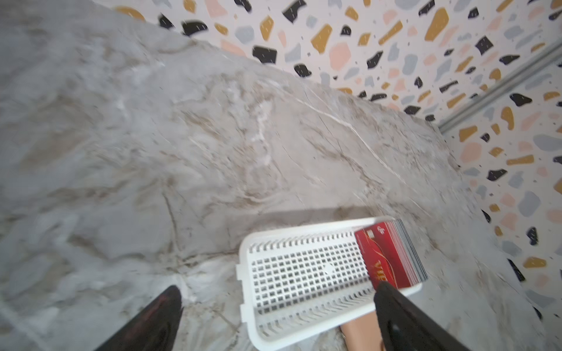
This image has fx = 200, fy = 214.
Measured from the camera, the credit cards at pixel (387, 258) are 288 millimeters away.
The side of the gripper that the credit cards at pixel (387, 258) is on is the right.
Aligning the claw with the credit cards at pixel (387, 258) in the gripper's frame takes 160 millimeters to the right and 135 millimeters down.
